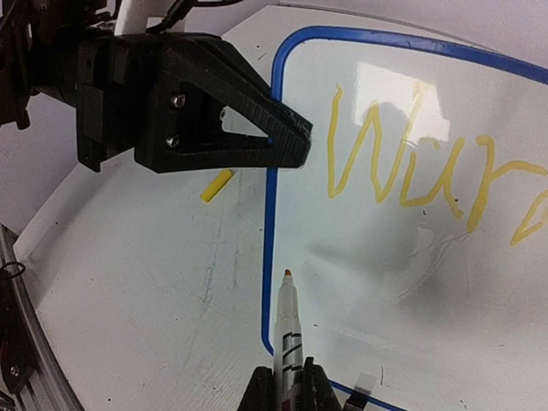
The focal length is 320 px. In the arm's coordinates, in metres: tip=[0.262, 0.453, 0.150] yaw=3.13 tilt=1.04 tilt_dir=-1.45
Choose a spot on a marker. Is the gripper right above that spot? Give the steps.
Marker: at (288, 360)
Spot straight below the gripper: (330, 387)
Gap right in the picture ≈ -0.001 m
Gap up in the picture ≈ 0.005 m
Picture right, in the arm's axes = (cos(yaw), sin(yaw)) = (cos(3.13), sin(3.13)) = (-1.000, 0.012)
Picture up, in the arm's axes = (-sin(yaw), cos(yaw)) = (-0.012, -1.000)
Move = gap right × picture right + gap up × picture up = -0.001 × (-1.000, 0.012) + 0.005 × (-0.012, -1.000) = (0.001, -0.005) m
New position = tip + move = (0.262, 0.453) + (0.001, -0.005) = (0.263, 0.448) m
Distance to move = √(0.001² + (-0.005)²) = 0.005 m
Lined up (within 0.02 m)? 0.005 < 0.02, so yes
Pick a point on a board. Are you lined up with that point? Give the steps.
Board: at (428, 225)
Spot straight below the gripper: (330, 387)
Gap right in the picture ≈ 0.056 m
Gap up in the picture ≈ 0.058 m
Picture right, in the arm's axes = (cos(yaw), sin(yaw)) = (cos(3.13), sin(3.13)) = (-1.000, 0.012)
Picture up, in the arm's axes = (-sin(yaw), cos(yaw)) = (-0.012, -1.000)
Move = gap right × picture right + gap up × picture up = 0.056 × (-1.000, 0.012) + 0.058 × (-0.012, -1.000) = (-0.057, -0.057) m
New position = tip + move = (0.262, 0.453) + (-0.057, -0.057) = (0.205, 0.396) m
Distance to move = √((-0.057)² + (-0.057)²) = 0.081 m
Lined up (within 0.02 m)? 0.081 ≥ 0.02, so no
